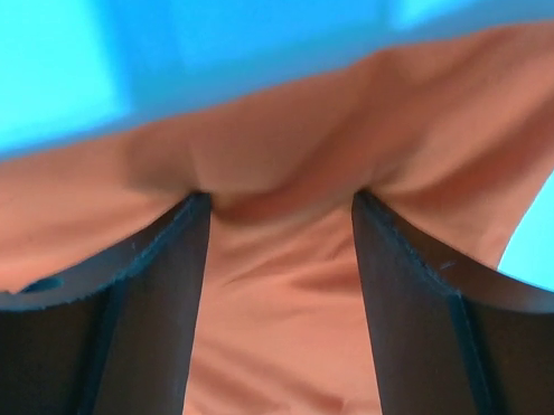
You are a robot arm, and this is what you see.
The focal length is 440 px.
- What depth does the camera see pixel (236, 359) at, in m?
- 0.213 m
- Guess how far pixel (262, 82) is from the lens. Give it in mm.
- 116 mm
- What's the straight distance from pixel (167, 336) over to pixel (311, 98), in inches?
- 2.7 in
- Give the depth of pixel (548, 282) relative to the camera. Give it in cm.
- 17.5 cm
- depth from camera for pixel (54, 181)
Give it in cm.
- 14.0 cm
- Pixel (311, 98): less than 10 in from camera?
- yes
